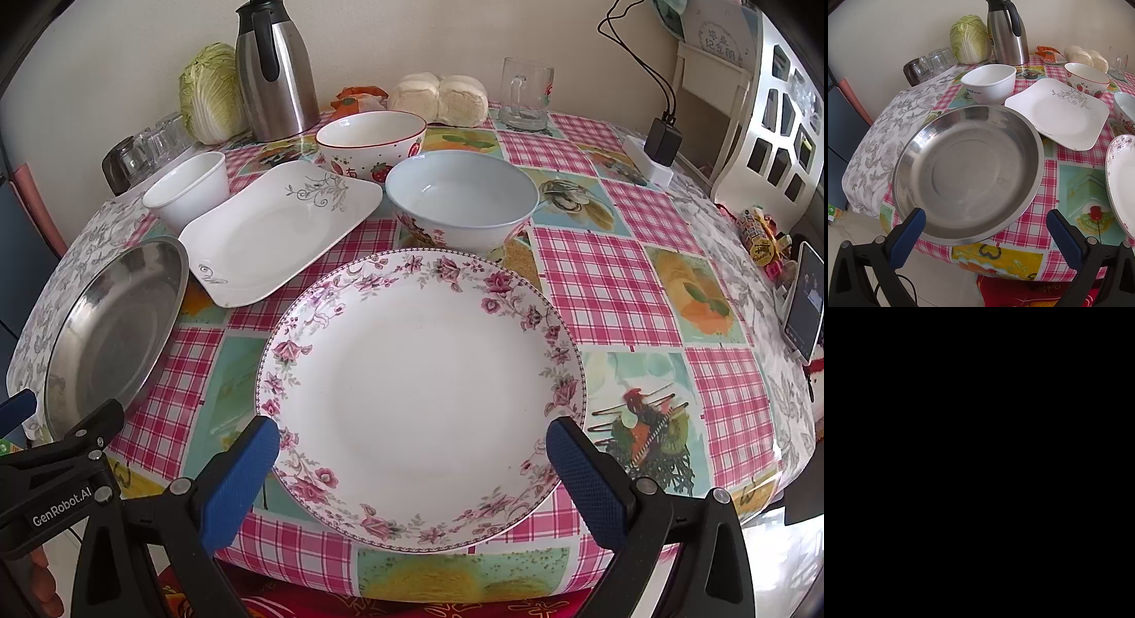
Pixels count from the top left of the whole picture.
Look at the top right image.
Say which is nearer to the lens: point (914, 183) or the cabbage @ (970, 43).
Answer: point (914, 183)
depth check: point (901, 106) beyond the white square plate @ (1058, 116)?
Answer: yep
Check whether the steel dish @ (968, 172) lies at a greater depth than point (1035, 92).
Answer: nope
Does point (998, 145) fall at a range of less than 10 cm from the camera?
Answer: nope
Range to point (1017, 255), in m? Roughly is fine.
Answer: 0.13 m
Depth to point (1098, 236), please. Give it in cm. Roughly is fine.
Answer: 11 cm
